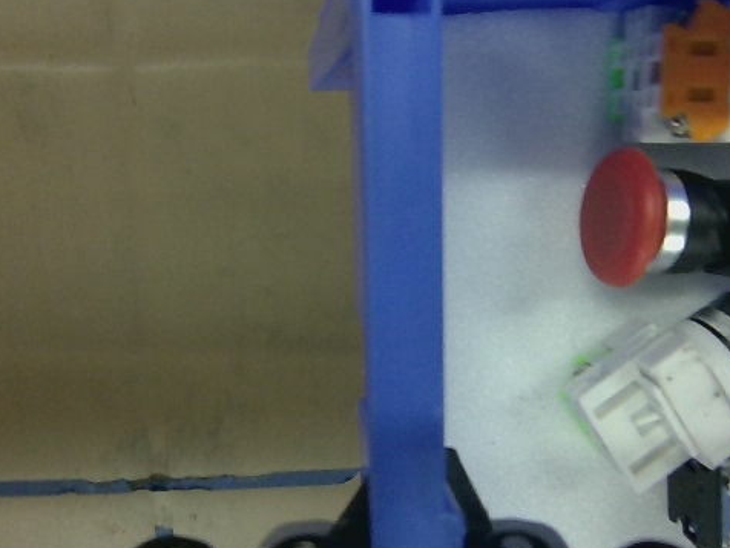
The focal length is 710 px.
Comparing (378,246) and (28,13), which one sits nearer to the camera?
(378,246)

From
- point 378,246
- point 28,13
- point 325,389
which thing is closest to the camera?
point 378,246

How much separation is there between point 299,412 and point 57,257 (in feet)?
0.509

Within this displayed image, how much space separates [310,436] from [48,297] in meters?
0.162

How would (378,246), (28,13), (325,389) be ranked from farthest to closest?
(325,389), (28,13), (378,246)

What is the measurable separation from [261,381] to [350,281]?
0.248ft

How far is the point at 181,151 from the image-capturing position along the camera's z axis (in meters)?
0.360

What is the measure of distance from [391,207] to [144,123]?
0.290 m

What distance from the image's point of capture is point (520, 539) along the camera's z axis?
119 millimetres

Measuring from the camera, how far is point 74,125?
1.164 ft

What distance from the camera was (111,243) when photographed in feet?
1.221

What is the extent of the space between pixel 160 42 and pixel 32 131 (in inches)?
3.13

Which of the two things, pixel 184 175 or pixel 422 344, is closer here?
pixel 422 344

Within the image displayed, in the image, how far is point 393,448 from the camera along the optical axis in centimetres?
10.7

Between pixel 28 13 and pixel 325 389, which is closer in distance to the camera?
pixel 28 13

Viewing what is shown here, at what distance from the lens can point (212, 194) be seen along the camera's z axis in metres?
0.367

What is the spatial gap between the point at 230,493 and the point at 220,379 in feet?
0.231

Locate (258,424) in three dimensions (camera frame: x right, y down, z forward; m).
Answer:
(-0.060, 0.084, 0.404)

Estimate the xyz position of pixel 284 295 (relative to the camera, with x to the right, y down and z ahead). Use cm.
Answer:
(-4.3, 1.1, 38.4)

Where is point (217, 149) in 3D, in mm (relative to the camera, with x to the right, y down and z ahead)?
(-76, -64, 361)

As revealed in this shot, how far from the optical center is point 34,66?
0.346m

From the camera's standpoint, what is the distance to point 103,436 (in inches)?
15.84

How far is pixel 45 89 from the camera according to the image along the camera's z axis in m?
0.350
